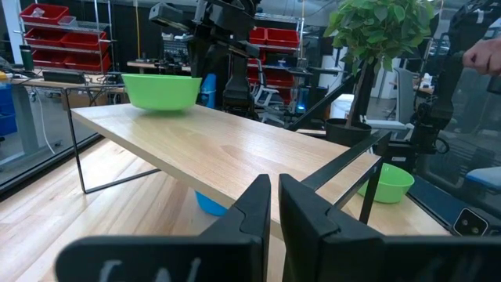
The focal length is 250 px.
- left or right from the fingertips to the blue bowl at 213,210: left
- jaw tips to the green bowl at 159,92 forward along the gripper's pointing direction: 27.1 centimeters
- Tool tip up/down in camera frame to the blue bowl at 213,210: down
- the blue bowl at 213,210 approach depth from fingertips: 27.2 centimeters
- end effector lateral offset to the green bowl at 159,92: 14.6 centimeters left
